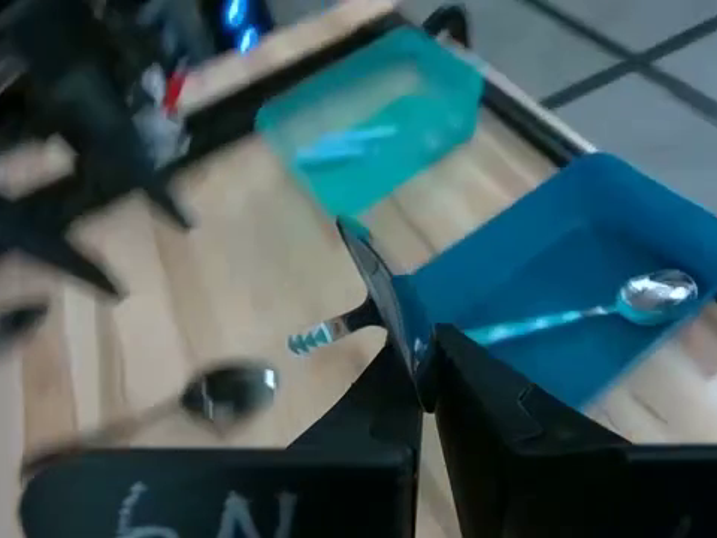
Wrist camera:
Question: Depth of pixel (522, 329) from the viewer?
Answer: 33.1 cm

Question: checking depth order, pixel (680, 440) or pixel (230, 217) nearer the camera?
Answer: pixel (680, 440)

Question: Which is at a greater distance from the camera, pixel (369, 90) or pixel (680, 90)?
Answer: pixel (680, 90)

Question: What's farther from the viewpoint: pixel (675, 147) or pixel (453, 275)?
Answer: pixel (675, 147)

